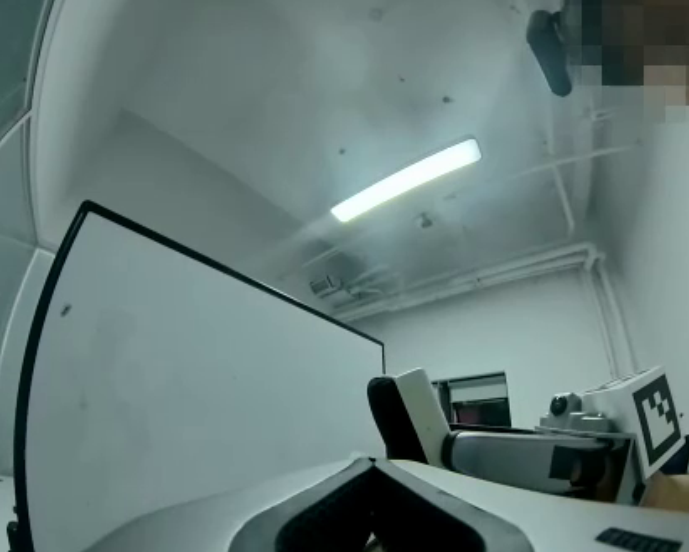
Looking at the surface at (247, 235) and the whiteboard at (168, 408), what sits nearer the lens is the whiteboard at (168, 408).
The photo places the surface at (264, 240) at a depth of 3.0 metres.
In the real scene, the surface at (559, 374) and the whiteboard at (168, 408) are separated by 3.1 metres, point to point.
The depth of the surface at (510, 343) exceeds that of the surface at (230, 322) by 1.8 metres.
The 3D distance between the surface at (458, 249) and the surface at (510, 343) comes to 1.3 metres.
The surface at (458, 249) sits 3.0 metres from the camera.
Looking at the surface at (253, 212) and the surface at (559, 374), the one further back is the surface at (253, 212).
